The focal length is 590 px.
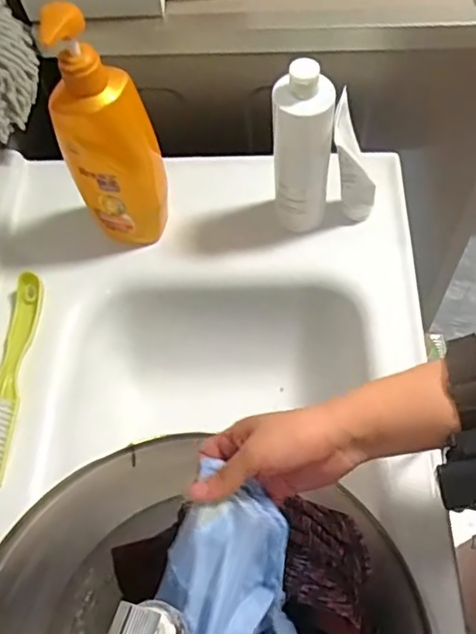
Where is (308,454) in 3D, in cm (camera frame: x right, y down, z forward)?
(5.0, 9.7, 40.6)

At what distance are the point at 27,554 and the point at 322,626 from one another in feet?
0.857

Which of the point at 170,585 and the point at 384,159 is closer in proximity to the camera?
the point at 170,585

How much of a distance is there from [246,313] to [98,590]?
341 millimetres

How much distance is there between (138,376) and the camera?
28.26 inches

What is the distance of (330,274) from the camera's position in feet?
2.287

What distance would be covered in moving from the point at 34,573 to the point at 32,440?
17.5 centimetres

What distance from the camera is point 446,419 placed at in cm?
38.6

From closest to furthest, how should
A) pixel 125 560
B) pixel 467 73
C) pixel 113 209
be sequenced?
pixel 125 560
pixel 113 209
pixel 467 73

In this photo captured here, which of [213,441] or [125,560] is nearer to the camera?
[213,441]

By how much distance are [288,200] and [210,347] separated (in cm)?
20.0

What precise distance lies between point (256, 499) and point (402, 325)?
0.344 metres

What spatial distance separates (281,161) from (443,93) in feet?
0.941

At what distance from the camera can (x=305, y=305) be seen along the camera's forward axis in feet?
2.319

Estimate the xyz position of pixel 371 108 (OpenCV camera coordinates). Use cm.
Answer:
(17.7, -27.2, 78.6)

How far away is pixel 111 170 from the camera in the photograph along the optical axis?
0.604m

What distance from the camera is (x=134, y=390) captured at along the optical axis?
2.354 ft

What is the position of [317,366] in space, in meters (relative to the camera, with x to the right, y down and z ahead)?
(0.101, 0.062, 0.734)

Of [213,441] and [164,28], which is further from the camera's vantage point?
[164,28]

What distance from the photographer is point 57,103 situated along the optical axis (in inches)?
21.65

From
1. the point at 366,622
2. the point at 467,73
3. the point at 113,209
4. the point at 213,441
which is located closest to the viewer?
the point at 213,441

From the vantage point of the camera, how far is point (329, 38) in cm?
70.3

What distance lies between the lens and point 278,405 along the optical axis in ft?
2.439
